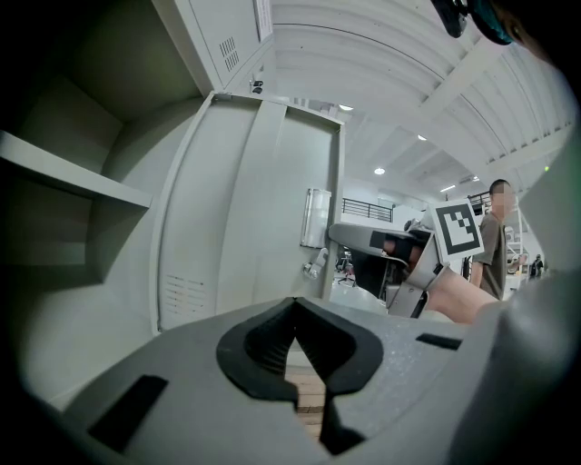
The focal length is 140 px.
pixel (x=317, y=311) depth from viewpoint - 8 cm
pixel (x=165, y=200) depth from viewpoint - 15 cm
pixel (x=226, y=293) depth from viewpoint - 16 cm
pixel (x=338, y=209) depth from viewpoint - 19 cm
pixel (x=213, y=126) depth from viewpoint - 18 cm
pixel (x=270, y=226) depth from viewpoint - 18 cm
